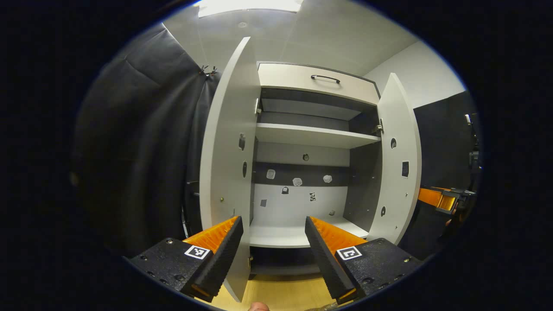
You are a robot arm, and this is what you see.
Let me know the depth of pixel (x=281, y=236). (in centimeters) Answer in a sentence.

Relative to the camera, pixel (x=281, y=236) sits at a depth of 43.2 centimeters.

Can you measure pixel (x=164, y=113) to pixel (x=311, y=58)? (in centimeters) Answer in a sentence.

The distance of pixel (x=164, y=113) from pixel (x=311, y=58) is about 159.8 centimeters.

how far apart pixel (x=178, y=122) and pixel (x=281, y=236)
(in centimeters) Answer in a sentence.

The real-world distance between pixel (x=178, y=122) and pixel (x=281, y=236) is approximately 76.1 centimeters.

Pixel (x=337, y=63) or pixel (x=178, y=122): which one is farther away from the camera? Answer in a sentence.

Of pixel (x=337, y=63) and pixel (x=178, y=122), the more distant from the viewpoint is pixel (x=337, y=63).

